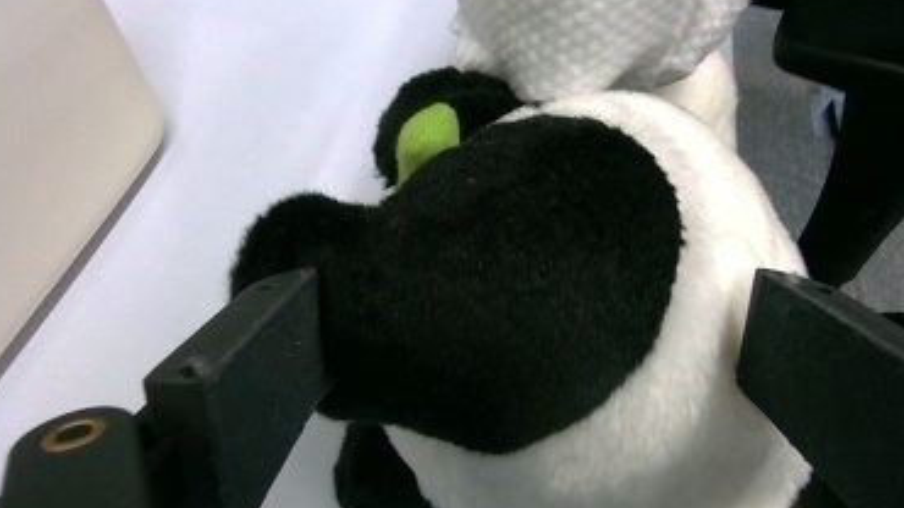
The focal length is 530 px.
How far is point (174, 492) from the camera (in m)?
0.061
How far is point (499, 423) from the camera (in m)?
0.107
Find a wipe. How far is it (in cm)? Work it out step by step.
Location: (604, 23)
Edge pixels: (460, 35), (729, 35)
Size in the image = 729 - 460 = 269 px
Actual size ≈ 8.1 cm
Depth = focal length × actual size / size in the image = 530 × 8.1 / 269 = 16.0 cm
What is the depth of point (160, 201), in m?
0.277
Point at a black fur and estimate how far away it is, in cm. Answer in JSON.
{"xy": [519, 247], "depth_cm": 11.0}
